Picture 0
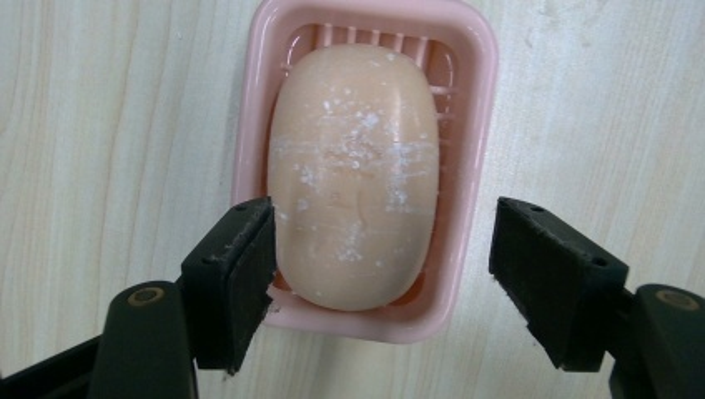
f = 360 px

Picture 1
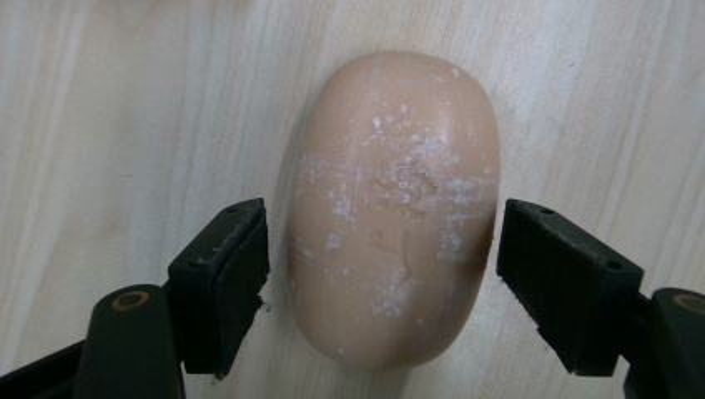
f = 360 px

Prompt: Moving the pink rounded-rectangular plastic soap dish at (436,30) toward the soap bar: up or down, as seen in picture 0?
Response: down

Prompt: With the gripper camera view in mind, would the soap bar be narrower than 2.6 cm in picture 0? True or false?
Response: false

